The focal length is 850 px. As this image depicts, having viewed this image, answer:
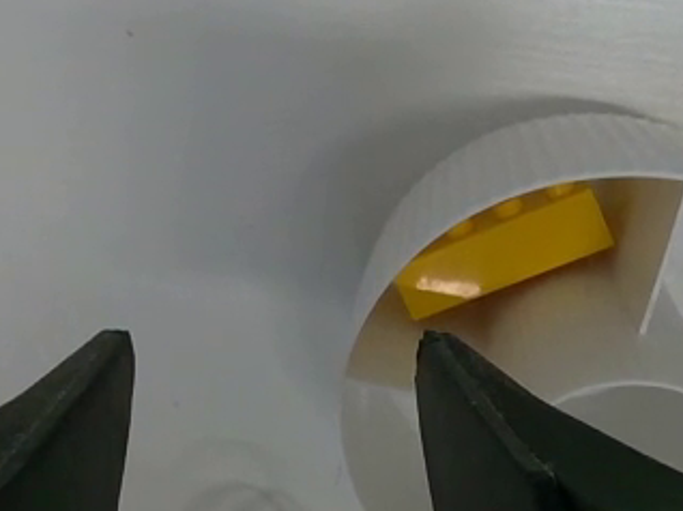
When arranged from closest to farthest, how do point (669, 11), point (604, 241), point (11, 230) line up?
1. point (604, 241)
2. point (669, 11)
3. point (11, 230)

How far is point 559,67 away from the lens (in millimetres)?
290

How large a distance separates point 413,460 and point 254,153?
0.123 metres

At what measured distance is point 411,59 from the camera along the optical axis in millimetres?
294

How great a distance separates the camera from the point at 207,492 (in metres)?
0.375

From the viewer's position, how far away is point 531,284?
26.4 centimetres

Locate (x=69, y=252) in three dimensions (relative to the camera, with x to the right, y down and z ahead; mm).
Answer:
(-111, -1, 338)

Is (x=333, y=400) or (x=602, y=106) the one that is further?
(x=333, y=400)

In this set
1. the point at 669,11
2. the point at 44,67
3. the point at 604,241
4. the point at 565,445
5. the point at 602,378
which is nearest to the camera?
the point at 565,445

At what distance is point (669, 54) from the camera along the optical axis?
11.22 inches

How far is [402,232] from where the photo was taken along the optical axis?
9.76 inches

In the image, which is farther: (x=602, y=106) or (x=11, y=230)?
(x=11, y=230)

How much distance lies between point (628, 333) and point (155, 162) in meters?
0.183

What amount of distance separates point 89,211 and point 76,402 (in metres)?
0.237

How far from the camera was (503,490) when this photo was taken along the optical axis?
0.093m

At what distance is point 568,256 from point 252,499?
7.59 inches

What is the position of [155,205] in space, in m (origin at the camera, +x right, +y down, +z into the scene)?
(-0.073, -0.020, 0.325)

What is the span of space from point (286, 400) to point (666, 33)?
19.9cm

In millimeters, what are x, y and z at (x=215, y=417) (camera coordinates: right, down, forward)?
(-54, 69, 360)

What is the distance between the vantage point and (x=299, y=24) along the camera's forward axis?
11.56 inches

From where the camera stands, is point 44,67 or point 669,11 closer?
point 669,11

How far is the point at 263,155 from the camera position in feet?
1.028
